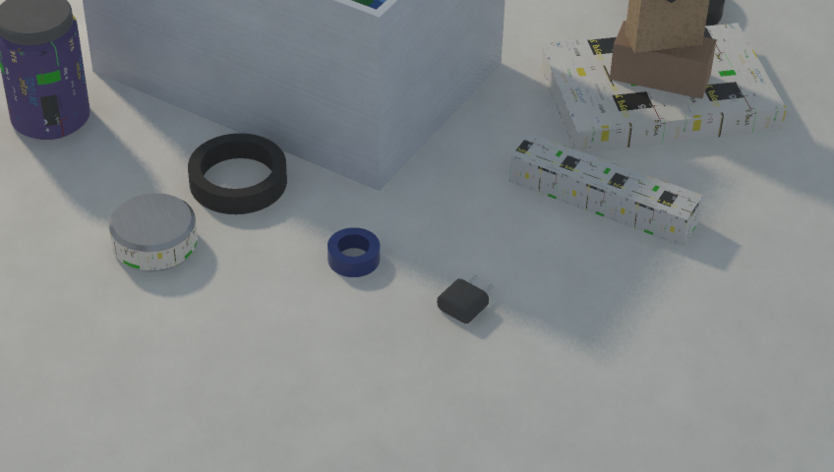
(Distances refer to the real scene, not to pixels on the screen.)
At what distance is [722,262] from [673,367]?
0.16 metres

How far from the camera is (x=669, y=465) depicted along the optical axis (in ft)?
4.87

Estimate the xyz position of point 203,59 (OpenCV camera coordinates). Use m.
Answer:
(-0.225, -0.186, 1.773)

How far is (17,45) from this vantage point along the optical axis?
171.4 cm

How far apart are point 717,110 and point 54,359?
745 mm

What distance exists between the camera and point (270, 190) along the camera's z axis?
171.5 cm

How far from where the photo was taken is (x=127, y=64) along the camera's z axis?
72.71 inches

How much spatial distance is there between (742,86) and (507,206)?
12.31 inches

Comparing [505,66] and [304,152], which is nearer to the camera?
[304,152]

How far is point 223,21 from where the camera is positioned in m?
1.72

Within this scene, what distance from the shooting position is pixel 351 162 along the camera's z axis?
174.4 centimetres

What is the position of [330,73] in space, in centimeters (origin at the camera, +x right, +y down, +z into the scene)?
(-8.6, -16.3, 168.0)

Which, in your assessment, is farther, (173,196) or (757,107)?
(757,107)

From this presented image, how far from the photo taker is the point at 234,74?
1.76m

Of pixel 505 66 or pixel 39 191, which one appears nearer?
pixel 39 191

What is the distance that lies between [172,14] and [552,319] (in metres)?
0.52

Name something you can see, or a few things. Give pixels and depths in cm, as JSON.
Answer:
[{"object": "box", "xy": [664, 66], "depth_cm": 180.8}]

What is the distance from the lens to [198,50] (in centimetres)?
176.9
